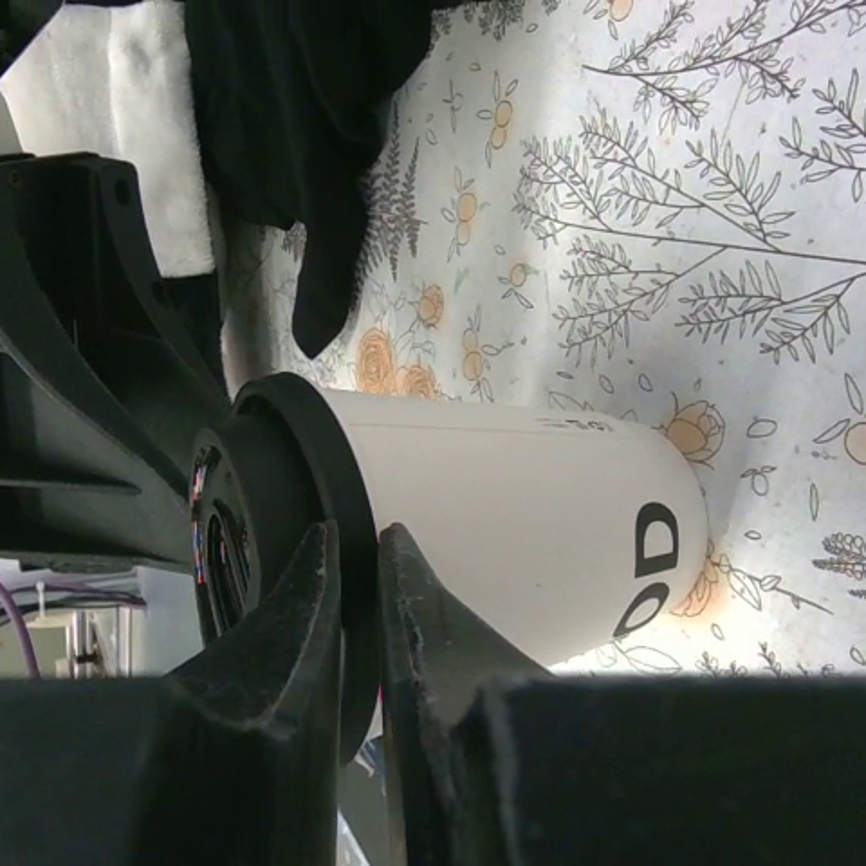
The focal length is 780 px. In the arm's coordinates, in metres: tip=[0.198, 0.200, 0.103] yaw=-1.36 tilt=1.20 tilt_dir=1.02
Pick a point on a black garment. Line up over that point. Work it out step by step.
Black garment: at (302, 62)
Spot straight below the gripper: (749, 474)
Offset right in the picture ≈ -0.208 m
Offset up in the picture ≈ 0.149 m
Picture right, in the arm's axes = (cos(yaw), sin(yaw)) = (cos(-1.36), sin(-1.36)) = (0.209, -0.978)
Picture up, in the arm's axes = (-sin(yaw), cos(yaw)) = (0.978, 0.209)
Move = offset right × picture right + offset up × picture up = -0.208 × (0.209, -0.978) + 0.149 × (0.978, 0.209) = (0.102, 0.235) m
Target = tip + move = (0.198, 0.200) + (0.102, 0.235) = (0.300, 0.435) m
Length of the move = √(0.102² + 0.235²) = 0.256 m
Already lined up (within 0.02 m)? 0.256 ≥ 0.02, so no
